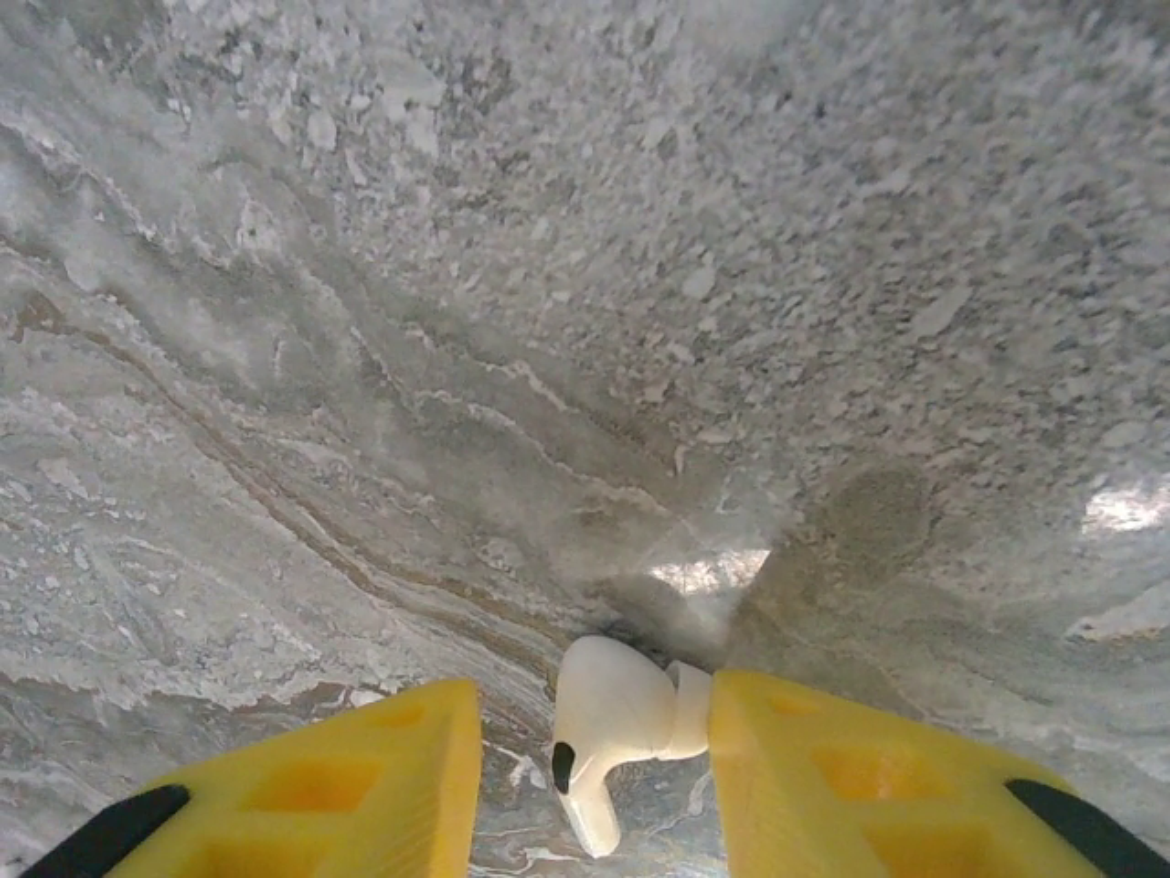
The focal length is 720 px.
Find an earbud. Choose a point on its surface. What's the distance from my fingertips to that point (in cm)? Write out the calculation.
Where the fingertips would meet: at (596, 709), depth ≈ 9.4 cm
Earbud: at (611, 705), depth ≈ 8.9 cm
Forward = object depth - fingertip depth = 8.9 - 9.4 = -0.5 cm
Right of the fingertips ≈ 0.2 cm
Down from the fingertips ≈ -0.2 cm
Distance = sqrt(forward^2 + right^2 + down^2) = sqrt((-0.5)^2 + 0.2^2 + (-0.2)^2) = 0.6 cm
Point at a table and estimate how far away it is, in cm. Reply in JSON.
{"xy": [549, 277], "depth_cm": 7.8}
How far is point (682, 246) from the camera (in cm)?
7.2
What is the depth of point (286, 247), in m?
0.088
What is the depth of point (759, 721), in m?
0.075
